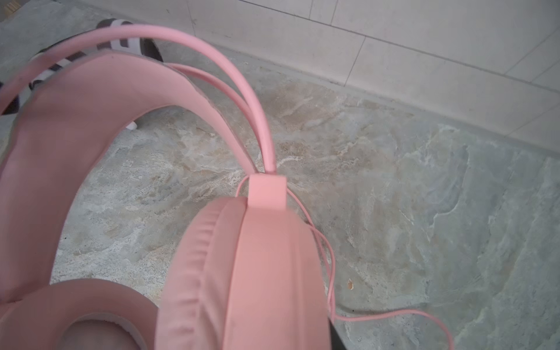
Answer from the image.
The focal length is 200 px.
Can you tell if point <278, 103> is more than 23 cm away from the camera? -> Yes
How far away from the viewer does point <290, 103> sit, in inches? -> 13.9 in
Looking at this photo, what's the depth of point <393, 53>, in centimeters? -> 32.8 cm
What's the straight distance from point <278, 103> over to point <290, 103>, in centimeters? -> 2.2 cm
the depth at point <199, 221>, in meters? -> 0.070 m
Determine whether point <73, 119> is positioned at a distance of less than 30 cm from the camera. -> Yes
